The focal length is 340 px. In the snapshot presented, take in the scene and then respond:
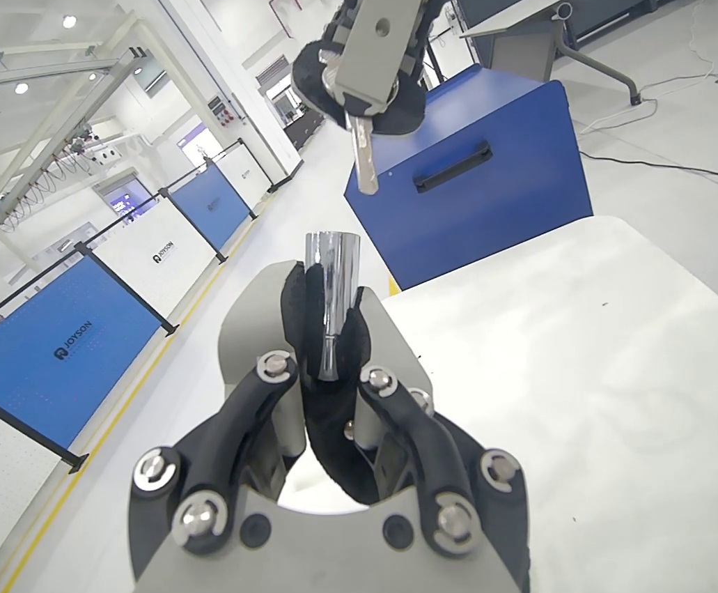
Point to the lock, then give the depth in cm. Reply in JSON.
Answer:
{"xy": [331, 299], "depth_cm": 11.8}

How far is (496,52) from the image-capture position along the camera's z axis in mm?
2662

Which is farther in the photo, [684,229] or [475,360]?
[684,229]

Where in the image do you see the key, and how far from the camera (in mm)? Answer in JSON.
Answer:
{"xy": [363, 155], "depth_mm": 136}

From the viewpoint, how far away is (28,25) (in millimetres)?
3534

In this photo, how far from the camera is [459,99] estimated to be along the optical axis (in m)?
0.805

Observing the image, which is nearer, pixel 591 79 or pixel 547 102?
pixel 547 102

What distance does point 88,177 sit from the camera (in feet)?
16.222

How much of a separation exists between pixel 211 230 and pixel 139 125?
9.297ft

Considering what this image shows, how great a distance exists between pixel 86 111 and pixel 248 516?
6694 millimetres

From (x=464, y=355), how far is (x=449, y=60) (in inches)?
204.21

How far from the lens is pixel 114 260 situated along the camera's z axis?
119.14 inches

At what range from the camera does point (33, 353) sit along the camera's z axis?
85.22 inches

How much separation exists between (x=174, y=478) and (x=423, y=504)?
5.1cm

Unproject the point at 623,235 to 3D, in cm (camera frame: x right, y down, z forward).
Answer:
(39.4, -9.0, 51.0)

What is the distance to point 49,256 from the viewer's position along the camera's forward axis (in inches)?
172.83

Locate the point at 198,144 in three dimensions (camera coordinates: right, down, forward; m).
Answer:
(-2.803, -2.658, 5.549)

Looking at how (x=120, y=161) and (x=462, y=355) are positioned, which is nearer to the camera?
(x=462, y=355)

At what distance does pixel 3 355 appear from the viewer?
1.993 metres
